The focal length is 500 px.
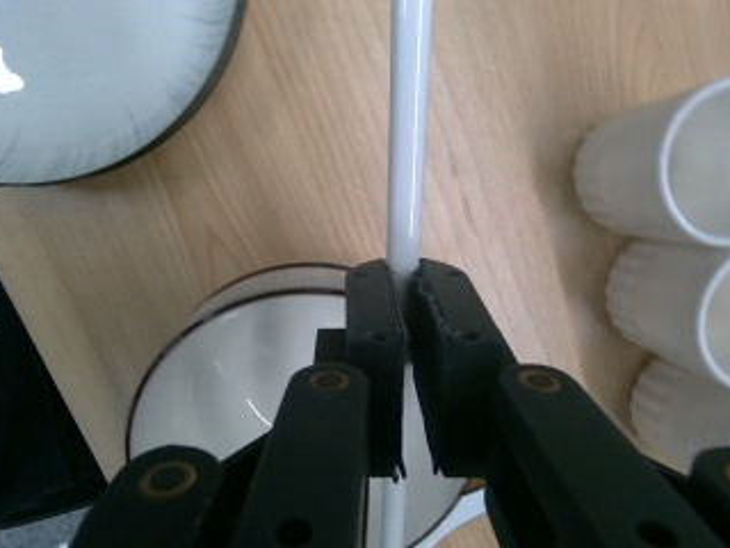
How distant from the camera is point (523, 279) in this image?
0.26 metres

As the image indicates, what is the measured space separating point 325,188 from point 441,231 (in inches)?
2.41

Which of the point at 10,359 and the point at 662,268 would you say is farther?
the point at 10,359

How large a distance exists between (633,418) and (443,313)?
23.5 cm

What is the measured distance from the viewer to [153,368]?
5.78 inches

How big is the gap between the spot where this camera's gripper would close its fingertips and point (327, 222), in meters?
0.13

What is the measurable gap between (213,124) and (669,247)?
0.704 ft

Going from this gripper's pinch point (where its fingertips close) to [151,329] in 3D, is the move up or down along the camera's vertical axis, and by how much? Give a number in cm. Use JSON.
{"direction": "down", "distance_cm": 2.1}

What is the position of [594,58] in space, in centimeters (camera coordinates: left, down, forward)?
(-11.2, -10.5, 24.2)

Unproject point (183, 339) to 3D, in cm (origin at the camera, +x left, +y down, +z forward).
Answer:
(5.3, 1.9, 14.4)

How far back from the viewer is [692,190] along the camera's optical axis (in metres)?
0.23

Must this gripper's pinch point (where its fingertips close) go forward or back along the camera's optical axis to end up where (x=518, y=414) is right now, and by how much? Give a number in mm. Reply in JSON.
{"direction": "back", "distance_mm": 47}

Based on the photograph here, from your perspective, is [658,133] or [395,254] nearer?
[395,254]

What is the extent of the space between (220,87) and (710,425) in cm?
26.5

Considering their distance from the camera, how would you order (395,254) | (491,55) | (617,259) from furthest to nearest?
(617,259) > (491,55) > (395,254)

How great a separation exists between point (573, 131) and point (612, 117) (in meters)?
0.02

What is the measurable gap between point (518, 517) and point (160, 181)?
213 millimetres

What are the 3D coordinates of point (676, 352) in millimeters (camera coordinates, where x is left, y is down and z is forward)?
(-134, 34, 215)

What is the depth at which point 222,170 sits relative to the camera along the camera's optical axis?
0.23 meters

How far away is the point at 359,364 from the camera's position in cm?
7.9

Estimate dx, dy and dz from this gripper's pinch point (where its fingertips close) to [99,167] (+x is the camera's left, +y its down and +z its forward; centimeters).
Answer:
(11.0, -4.7, 7.7)

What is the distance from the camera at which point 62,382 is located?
0.24 metres

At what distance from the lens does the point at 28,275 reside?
0.23 m

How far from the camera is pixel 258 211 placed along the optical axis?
0.774 feet

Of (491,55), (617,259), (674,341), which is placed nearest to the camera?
(674,341)

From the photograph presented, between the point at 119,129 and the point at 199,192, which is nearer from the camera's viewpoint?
the point at 119,129

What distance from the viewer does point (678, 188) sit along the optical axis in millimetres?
236
